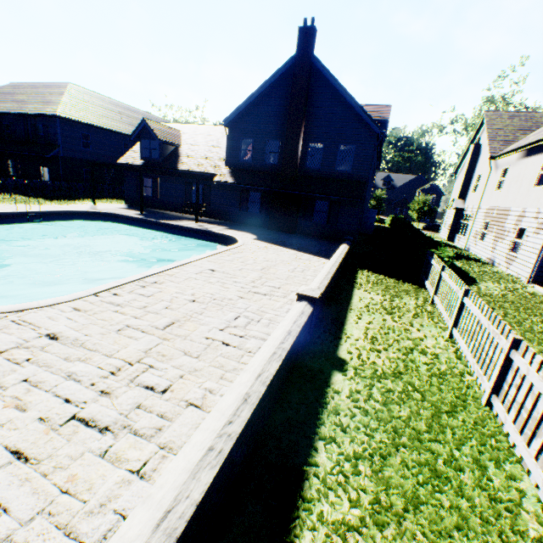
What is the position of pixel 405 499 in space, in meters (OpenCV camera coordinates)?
(1.39, 2.37, 2.82)

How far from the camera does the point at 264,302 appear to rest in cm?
718

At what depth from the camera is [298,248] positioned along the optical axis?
1463cm

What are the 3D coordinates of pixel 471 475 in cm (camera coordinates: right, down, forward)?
(233, 238, 316)

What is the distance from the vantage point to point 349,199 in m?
16.5

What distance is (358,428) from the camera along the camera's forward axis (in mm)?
3639

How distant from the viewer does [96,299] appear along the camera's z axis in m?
6.24

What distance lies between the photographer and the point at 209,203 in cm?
2152

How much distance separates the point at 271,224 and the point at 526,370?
55.6ft

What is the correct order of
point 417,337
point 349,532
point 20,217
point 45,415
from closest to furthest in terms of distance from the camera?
1. point 349,532
2. point 45,415
3. point 417,337
4. point 20,217

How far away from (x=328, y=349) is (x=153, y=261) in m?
15.1

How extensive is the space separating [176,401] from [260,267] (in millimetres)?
6890

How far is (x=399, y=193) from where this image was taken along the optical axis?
71.2 metres

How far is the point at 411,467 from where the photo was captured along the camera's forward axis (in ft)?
10.5

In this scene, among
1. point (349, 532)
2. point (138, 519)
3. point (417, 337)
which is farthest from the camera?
point (417, 337)

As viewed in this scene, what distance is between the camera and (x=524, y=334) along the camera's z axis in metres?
7.19

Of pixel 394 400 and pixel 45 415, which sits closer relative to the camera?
pixel 45 415

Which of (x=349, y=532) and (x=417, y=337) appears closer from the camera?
(x=349, y=532)

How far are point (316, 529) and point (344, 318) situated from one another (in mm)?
4828

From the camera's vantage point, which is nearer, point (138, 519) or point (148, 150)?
point (138, 519)

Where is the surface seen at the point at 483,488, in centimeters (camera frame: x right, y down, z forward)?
(235, 240, 301)

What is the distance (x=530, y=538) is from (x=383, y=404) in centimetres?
179

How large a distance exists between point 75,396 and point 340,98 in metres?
19.2
